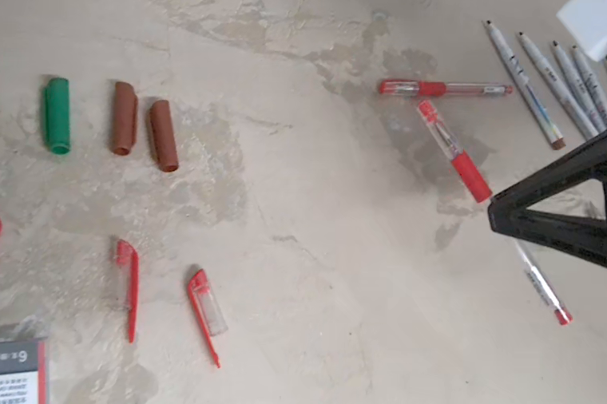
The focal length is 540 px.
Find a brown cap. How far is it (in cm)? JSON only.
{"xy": [163, 137], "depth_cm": 32.1}
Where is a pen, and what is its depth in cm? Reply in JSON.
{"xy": [498, 41], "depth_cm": 50.0}
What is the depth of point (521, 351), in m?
0.381
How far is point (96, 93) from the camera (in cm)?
32.3
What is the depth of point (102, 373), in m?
0.269
